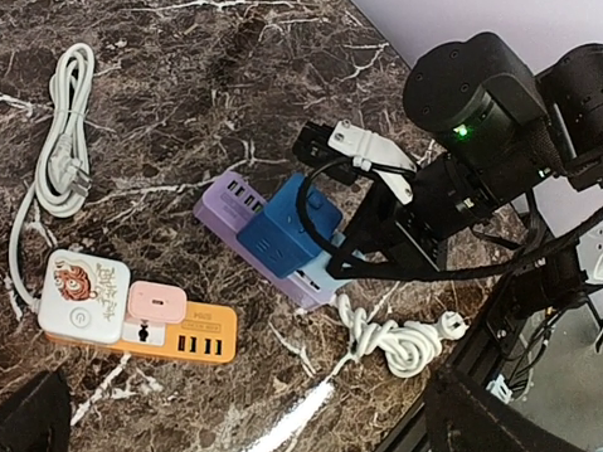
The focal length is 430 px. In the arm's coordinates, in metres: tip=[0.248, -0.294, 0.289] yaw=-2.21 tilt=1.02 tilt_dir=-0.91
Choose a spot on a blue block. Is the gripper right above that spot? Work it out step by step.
Blue block: pixel (273, 237)
Spot straight below the gripper: (121, 400)
Gap right in the image ≈ 0.108 m
Gap up in the image ≈ 0.136 m
Image right, in the arm's axes = (cos(yaw), sin(yaw)) = (cos(-2.21), sin(-2.21)) = (-0.597, -0.803)
Image up, in the arm's axes = (-sin(yaw), cos(yaw)) = (0.803, -0.597)
Move = gap right × image right + gap up × image up = 0.108 × (-0.597, -0.803) + 0.136 × (0.803, -0.597) = (0.045, -0.168) m
Target = tip + move = (0.248, -0.294) + (0.045, -0.168) = (0.293, -0.462) m
Distance to move = √(0.045² + (-0.168)²) = 0.174 m
Lined up (within 0.02 m)? 0.174 ≥ 0.02, so no
